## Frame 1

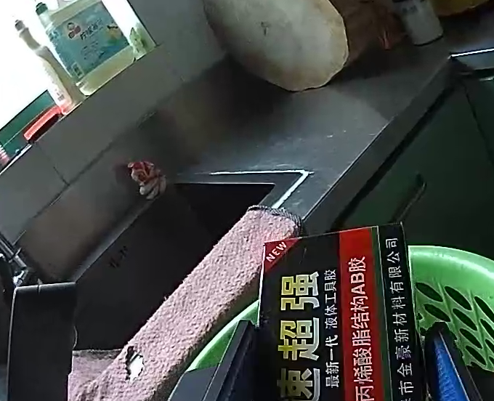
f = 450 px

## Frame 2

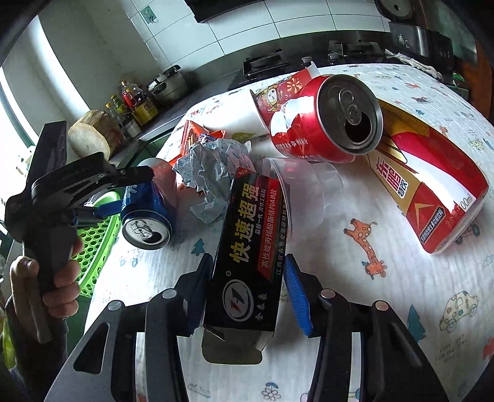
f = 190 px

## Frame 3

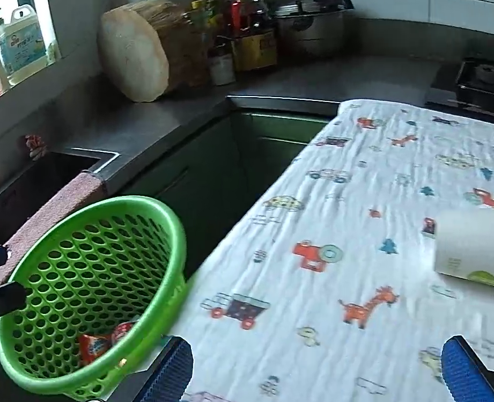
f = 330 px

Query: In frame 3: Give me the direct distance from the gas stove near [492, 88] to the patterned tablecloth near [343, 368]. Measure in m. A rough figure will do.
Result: The gas stove near [492, 88] and the patterned tablecloth near [343, 368] are 0.72 m apart.
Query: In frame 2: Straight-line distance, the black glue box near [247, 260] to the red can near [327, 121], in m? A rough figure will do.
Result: Between the black glue box near [247, 260] and the red can near [327, 121], the distance is 0.09 m.
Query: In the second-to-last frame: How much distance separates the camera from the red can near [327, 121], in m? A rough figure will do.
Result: The range from the camera to the red can near [327, 121] is 0.09 m.
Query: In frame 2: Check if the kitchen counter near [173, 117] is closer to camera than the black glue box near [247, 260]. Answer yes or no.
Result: No.
